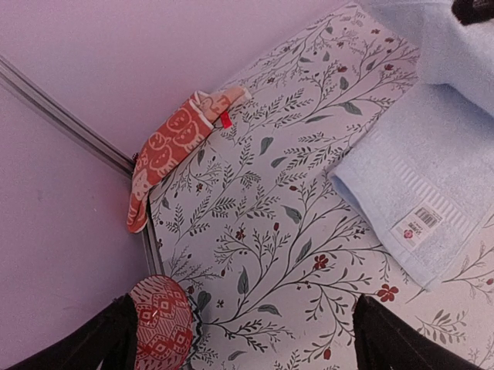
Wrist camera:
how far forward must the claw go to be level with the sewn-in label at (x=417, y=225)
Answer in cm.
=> I'd say 11.5 cm.
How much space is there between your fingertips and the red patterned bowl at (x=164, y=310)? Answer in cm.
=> 16.1 cm away.
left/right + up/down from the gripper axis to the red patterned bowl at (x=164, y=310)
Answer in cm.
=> Shift 7.6 cm to the left and 11.5 cm down.
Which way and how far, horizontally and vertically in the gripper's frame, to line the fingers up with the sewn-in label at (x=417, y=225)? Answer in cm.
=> Aligning the claw with the sewn-in label at (x=417, y=225) in the tool frame takes 16.7 cm to the right and 4.4 cm down.
